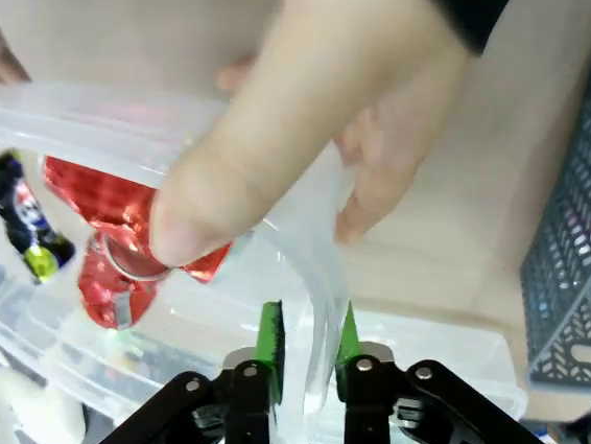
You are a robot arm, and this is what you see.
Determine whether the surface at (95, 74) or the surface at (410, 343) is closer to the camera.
The surface at (95, 74)
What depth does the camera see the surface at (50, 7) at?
About 306 mm
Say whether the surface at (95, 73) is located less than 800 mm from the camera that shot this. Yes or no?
Yes
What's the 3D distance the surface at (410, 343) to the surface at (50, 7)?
About 568 mm
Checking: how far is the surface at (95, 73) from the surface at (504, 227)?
About 442 mm
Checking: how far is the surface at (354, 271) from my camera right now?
About 404 mm
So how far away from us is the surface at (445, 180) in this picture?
About 317 mm
